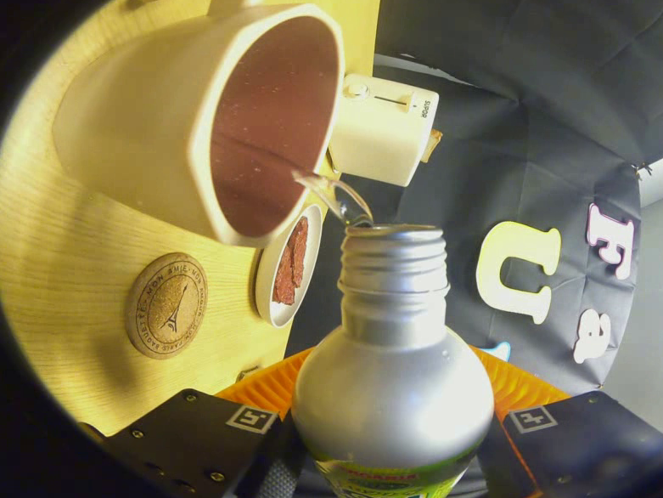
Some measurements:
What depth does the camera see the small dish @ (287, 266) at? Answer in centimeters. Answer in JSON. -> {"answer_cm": 34.3}
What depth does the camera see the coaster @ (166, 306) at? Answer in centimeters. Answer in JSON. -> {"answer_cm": 14.7}
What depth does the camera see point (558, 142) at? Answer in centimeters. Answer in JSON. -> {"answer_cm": 70.1}
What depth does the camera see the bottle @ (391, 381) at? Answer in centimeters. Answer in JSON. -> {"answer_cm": 6.8}
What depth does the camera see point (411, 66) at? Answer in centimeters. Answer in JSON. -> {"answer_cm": 77.3}
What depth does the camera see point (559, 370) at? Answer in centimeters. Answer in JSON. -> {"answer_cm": 62.1}
